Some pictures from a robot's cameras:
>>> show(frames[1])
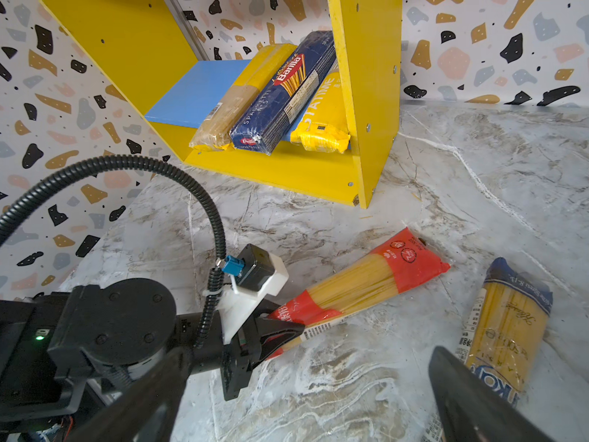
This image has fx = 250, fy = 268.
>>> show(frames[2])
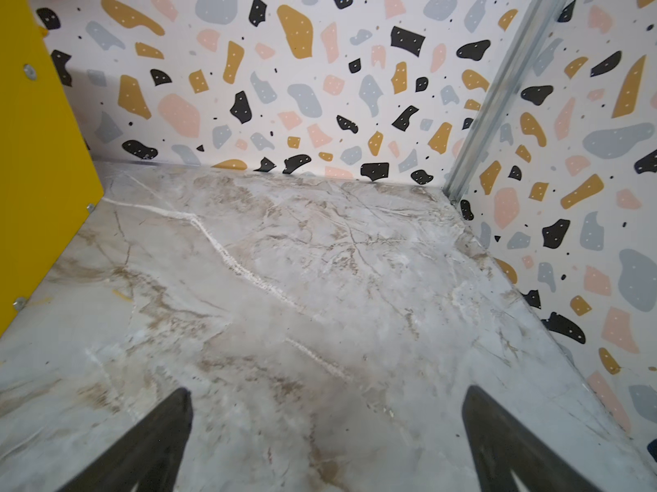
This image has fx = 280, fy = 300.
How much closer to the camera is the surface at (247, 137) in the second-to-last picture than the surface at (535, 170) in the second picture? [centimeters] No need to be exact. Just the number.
6
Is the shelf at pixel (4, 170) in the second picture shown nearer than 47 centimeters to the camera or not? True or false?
True
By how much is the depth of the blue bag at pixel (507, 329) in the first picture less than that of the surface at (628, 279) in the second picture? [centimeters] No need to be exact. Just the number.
5
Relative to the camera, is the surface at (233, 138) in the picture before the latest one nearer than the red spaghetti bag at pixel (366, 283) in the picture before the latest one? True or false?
False
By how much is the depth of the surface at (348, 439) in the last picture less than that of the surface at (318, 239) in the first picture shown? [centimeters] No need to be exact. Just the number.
22
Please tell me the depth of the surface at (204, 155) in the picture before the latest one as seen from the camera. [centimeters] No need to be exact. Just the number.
65
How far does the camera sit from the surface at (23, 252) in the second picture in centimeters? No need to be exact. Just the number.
23
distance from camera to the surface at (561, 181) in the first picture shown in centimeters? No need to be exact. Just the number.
35
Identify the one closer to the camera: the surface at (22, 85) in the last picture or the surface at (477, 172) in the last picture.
surface at (22, 85) in the last picture
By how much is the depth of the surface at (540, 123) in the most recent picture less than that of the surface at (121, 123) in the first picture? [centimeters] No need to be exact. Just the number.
27
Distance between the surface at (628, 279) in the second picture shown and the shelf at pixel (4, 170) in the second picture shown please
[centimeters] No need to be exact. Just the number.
60
